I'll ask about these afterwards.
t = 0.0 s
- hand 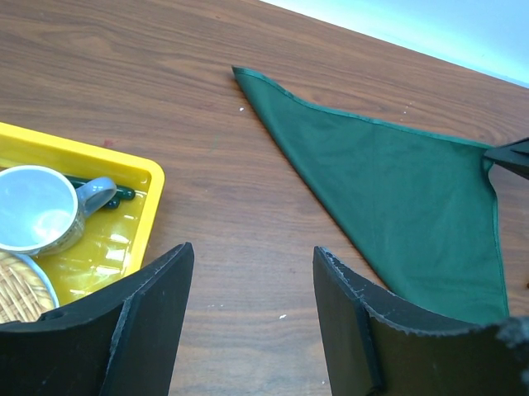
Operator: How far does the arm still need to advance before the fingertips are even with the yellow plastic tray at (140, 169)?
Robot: 150 millimeters.
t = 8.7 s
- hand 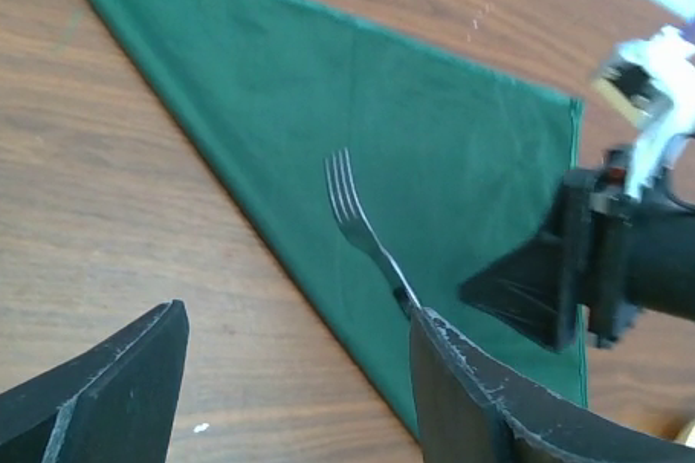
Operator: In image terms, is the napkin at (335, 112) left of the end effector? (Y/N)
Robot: N.
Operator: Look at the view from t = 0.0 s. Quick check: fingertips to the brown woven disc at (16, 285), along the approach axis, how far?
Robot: 46 millimeters.
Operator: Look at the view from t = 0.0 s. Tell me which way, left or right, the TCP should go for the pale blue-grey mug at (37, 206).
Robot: Left.
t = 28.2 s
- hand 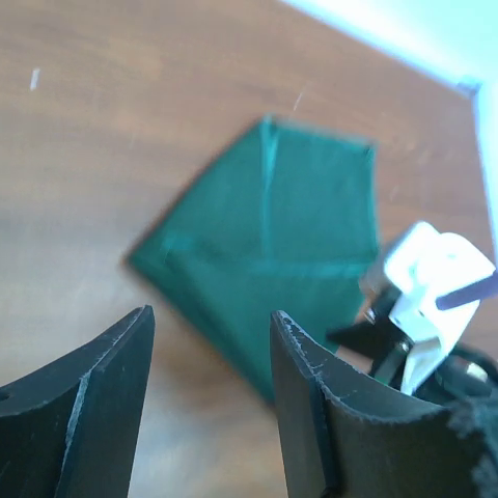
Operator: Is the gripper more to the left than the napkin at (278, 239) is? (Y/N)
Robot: Y.
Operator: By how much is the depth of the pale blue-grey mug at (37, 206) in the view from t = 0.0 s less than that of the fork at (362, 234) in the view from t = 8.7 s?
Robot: 128 millimeters.
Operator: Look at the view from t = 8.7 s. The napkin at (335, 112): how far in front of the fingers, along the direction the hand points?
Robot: 250 millimeters.
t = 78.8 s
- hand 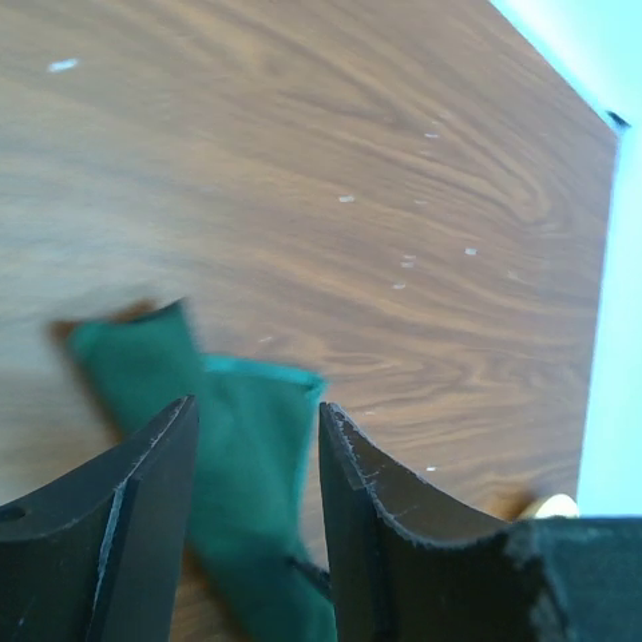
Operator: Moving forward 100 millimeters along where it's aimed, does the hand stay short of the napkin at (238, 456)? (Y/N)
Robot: N.
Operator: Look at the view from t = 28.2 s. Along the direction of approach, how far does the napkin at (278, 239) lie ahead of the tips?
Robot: 211 millimeters.
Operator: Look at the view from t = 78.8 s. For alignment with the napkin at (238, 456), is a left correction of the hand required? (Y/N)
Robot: Y.
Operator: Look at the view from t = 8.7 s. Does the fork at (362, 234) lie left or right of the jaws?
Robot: Right.
